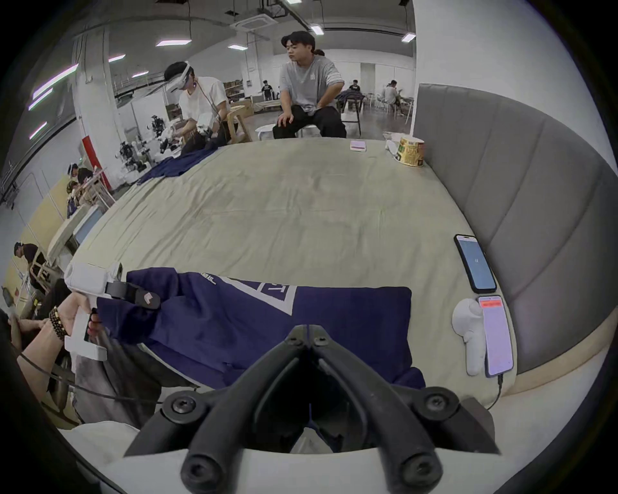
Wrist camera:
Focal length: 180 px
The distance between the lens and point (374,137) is one hundred three inches.
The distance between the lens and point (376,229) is sixteen inches.
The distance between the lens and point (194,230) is seventeen inches.
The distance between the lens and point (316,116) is forty-seven inches.
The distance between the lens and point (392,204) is eighteen inches.
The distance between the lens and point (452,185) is eighteen inches.
